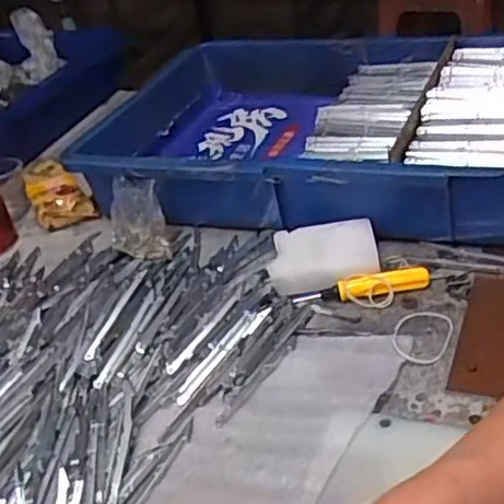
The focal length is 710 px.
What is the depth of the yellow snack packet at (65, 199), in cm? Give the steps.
Endpoints: (44, 159), (70, 226)
Actual span ≈ 7.3 cm
Span in pixels = √((70 - 44)² + (226 - 159)²) = 72 px
Distance from the camera = focal length × actual span / span in pixels = 710 × 7.3 / 72 = 72.0 cm
